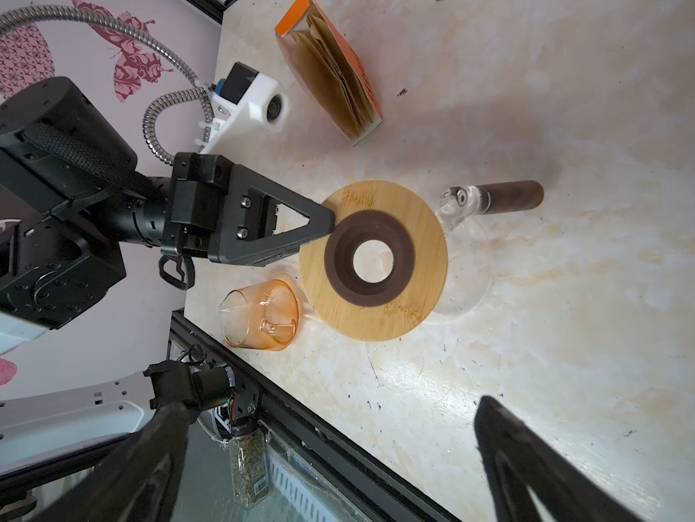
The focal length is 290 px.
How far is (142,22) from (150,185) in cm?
64.6

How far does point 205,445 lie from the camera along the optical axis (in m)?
0.595

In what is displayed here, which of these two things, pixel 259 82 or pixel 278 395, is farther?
pixel 278 395

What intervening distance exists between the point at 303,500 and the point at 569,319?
1.307 feet

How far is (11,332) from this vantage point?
21.2cm

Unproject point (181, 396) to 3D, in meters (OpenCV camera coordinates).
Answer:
(-0.248, 0.187, 0.428)

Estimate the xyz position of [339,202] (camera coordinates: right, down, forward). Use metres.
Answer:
(-0.007, -0.038, 0.203)

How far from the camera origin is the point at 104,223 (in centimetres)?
22.4

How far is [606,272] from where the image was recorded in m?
0.239

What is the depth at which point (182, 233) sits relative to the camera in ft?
0.612

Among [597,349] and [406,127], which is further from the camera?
[406,127]

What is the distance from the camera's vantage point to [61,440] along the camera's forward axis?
1.072 ft

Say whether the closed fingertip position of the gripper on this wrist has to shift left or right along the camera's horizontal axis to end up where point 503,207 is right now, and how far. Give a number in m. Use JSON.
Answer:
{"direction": "right", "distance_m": 0.121}

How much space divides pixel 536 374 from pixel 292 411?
1.102ft

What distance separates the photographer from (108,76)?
1.870 feet

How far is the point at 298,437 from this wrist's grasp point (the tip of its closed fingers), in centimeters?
39.7

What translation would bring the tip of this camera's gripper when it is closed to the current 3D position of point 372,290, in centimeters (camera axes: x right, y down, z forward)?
(2.3, -2.8, 10.3)

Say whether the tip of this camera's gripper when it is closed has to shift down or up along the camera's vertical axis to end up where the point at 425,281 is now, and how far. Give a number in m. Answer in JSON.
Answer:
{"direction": "up", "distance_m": 0.035}

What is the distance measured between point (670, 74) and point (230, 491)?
2.448 feet

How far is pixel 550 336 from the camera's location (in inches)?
10.21

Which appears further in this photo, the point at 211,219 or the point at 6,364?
the point at 6,364

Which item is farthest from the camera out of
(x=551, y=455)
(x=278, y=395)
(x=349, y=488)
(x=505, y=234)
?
(x=278, y=395)

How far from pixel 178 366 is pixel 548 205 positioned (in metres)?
0.521

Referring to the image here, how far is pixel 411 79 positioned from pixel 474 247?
0.204 m

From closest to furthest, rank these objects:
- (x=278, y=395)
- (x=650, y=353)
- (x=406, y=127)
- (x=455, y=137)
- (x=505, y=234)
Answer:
(x=650, y=353) → (x=505, y=234) → (x=455, y=137) → (x=406, y=127) → (x=278, y=395)

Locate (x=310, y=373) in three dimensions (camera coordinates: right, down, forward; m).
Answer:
(-0.056, 0.152, 0.430)

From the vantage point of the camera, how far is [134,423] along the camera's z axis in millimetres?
384
